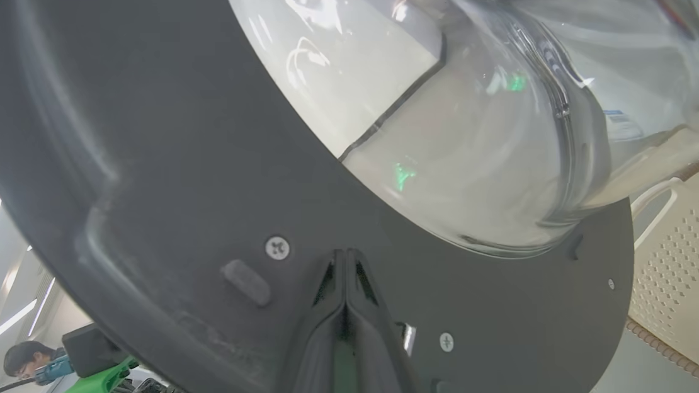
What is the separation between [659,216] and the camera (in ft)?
1.204

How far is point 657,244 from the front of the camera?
0.373 metres

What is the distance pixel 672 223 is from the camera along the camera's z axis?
0.369m

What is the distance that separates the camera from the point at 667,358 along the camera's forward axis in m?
0.370
